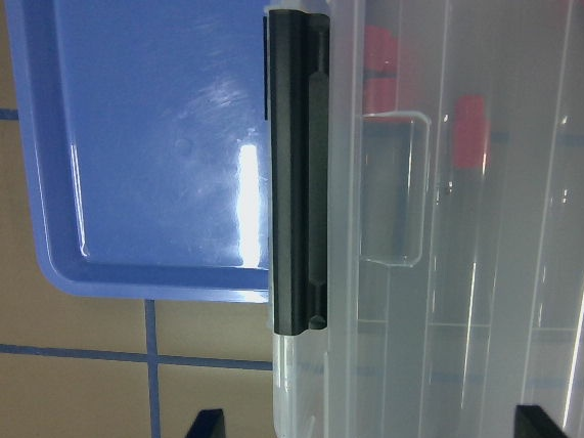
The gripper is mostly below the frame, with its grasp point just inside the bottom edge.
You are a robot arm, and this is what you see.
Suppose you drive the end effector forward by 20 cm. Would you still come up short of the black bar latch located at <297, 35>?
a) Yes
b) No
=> b
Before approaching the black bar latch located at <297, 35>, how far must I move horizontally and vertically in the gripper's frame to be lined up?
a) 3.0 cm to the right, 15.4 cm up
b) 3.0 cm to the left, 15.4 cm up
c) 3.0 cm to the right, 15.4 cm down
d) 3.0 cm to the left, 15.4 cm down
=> b
